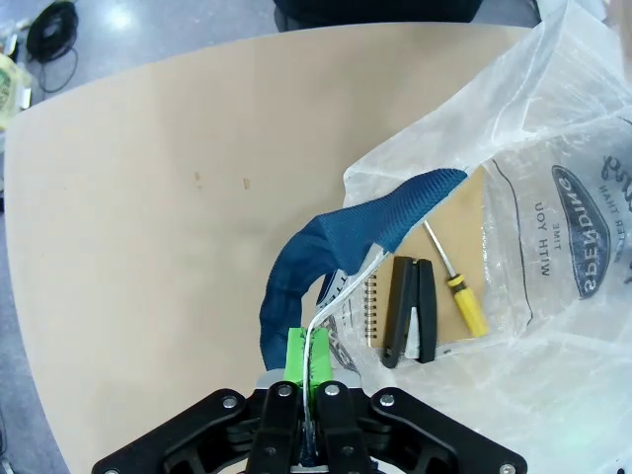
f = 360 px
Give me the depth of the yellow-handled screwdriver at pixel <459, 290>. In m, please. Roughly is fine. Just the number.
0.38
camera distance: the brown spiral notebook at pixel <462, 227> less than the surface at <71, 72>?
yes
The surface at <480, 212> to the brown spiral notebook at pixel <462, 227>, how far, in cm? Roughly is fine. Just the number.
3
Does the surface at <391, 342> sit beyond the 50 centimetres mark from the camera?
no
